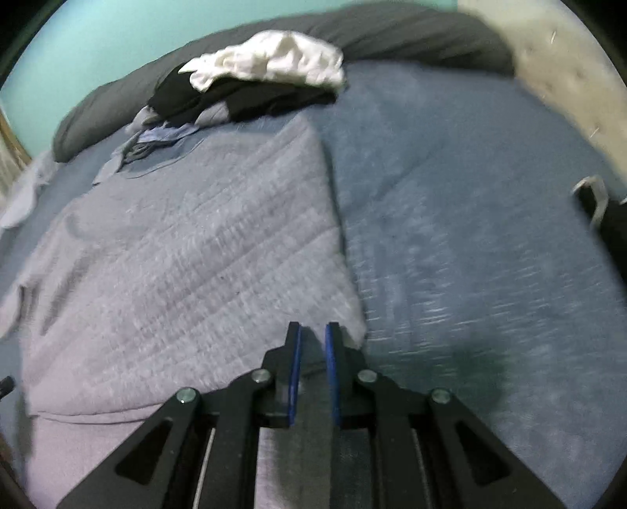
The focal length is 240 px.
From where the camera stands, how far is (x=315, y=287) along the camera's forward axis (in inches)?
5.34

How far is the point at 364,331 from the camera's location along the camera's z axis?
127 millimetres

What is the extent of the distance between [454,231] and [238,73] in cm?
41.5

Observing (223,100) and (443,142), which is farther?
(223,100)

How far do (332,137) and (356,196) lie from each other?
0.111 meters

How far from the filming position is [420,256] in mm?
154

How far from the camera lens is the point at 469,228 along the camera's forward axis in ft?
0.515

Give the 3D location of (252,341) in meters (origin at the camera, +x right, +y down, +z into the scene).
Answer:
(-0.033, 0.041, 0.127)

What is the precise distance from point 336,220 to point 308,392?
4.40 inches

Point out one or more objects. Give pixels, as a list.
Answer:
- dark grey duvet roll (412, 35)

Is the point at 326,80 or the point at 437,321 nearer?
the point at 437,321

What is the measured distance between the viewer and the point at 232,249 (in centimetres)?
15.6

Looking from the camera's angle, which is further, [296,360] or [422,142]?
[422,142]

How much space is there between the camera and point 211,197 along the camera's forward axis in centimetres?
20.4

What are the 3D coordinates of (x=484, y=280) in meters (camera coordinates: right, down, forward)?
(0.118, 0.009, 0.133)

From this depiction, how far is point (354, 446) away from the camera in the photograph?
101 mm

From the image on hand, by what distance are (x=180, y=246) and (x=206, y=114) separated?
0.968ft

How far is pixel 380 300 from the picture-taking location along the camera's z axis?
0.144 m
